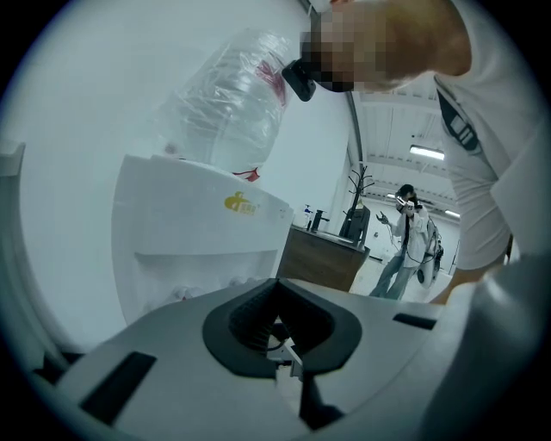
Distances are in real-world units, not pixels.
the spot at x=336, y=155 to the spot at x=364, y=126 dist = 1.444 metres
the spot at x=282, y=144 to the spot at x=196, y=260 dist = 0.639 metres
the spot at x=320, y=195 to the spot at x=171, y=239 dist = 1.192 metres
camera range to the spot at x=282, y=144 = 0.606 metres
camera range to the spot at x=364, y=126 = 1.767 metres
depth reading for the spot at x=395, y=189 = 3.364 metres
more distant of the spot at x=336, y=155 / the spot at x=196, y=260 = the spot at x=336, y=155
